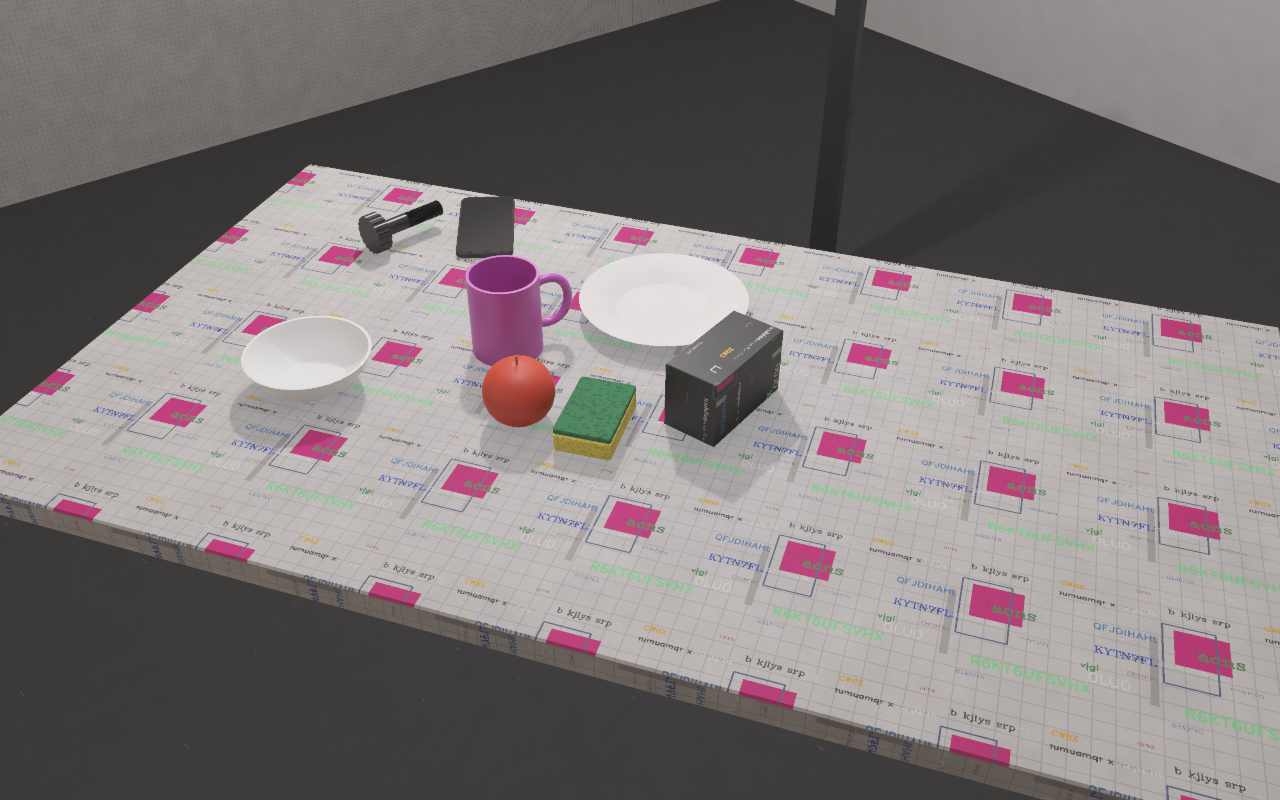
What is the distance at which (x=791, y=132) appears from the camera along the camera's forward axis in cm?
378.4

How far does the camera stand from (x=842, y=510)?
1054mm

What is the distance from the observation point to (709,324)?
4.193 ft

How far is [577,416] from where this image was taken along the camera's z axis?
1.116 m

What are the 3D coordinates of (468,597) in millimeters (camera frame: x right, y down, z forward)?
(-144, 165, 968)

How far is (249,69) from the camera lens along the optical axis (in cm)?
363.3

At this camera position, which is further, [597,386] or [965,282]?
[965,282]

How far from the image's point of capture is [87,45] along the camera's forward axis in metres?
3.294

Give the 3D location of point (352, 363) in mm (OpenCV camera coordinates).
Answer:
(-301, -38, 1210)

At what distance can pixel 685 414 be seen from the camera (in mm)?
1124

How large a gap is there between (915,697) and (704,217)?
8.391ft

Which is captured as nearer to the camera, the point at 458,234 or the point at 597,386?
the point at 597,386

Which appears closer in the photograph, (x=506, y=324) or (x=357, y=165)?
(x=506, y=324)

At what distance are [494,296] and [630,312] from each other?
0.624 ft

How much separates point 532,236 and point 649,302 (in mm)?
212

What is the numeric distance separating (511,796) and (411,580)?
3.238 ft

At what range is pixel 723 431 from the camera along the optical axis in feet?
3.695

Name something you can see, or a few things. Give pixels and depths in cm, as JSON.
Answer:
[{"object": "bolt", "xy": [384, 230], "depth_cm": 138.1}, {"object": "phone", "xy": [486, 227], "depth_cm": 144.2}]
